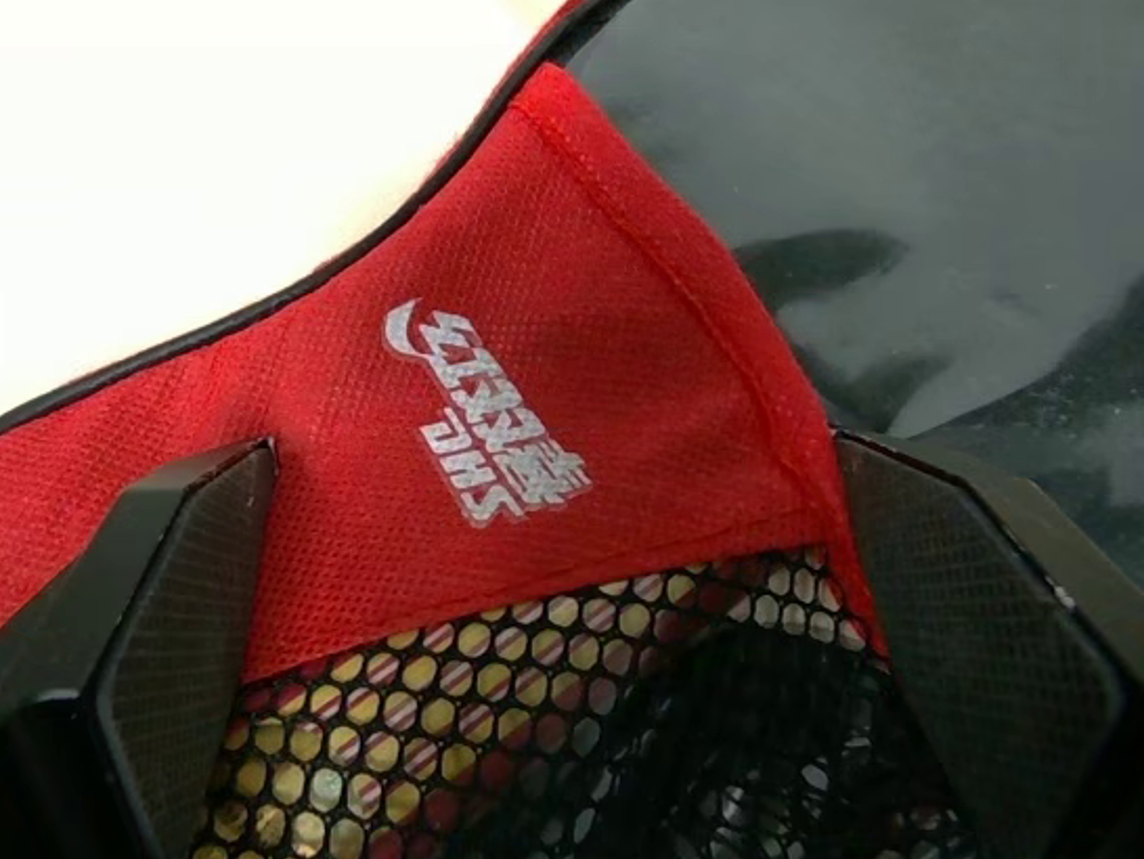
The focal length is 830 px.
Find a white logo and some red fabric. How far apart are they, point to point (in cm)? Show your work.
White logo: pixel (489, 424), depth ~ 10.4 cm
Red fabric: pixel (629, 329), depth ~ 10.8 cm
Offset across the image ~ 2.2 cm
Depth offset = 10.8 - 10.4 = 0.4 cm
Distance = sqrt(offset across the image**2 + depth offset**2) = sqrt(2.2**2 + 0.4**2) = 2.2 cm
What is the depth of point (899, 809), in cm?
8.4
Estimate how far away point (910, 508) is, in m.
0.084
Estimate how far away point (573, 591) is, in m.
0.097
